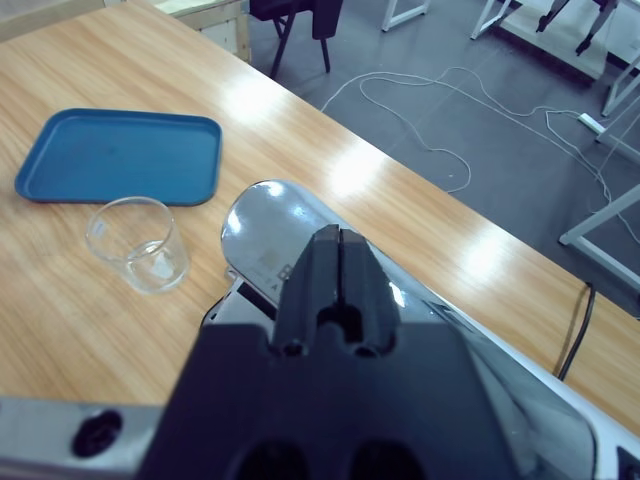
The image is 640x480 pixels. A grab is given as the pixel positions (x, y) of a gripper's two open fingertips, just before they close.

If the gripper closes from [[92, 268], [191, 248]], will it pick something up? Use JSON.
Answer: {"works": true}

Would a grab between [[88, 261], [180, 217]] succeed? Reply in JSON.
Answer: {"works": true}

